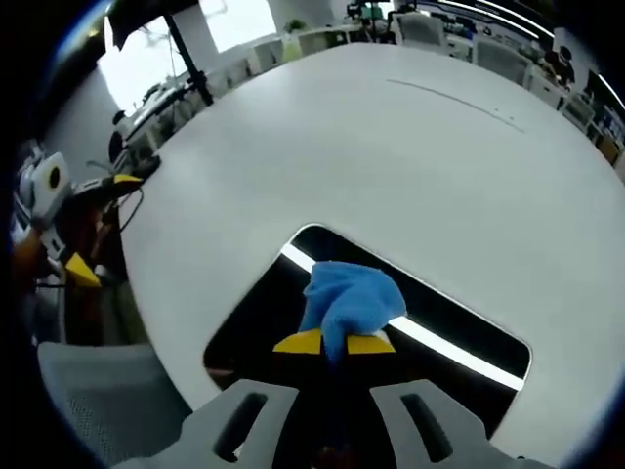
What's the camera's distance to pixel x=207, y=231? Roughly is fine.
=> 20 centimetres.
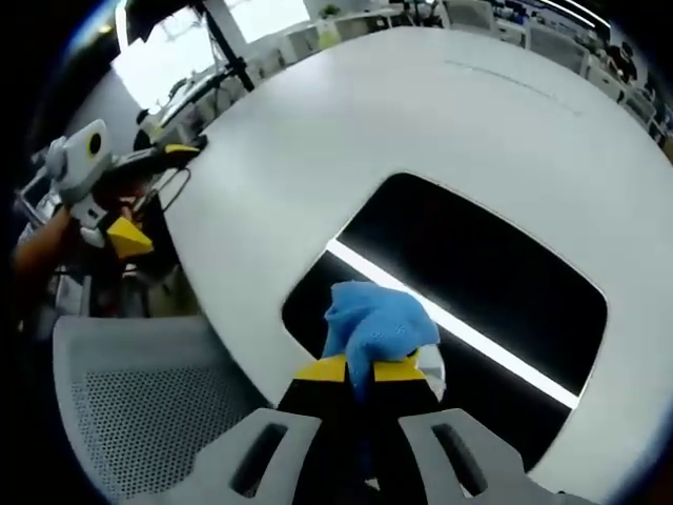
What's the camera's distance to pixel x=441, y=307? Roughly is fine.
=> 13 centimetres.
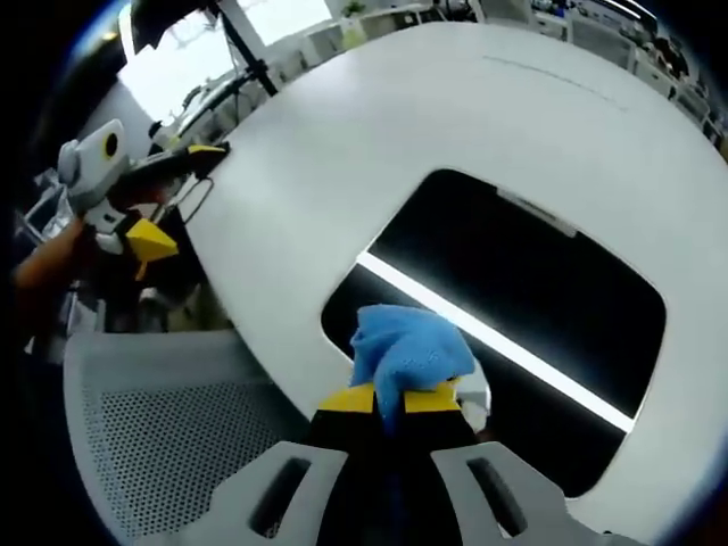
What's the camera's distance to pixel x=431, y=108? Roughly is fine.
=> 23 centimetres.
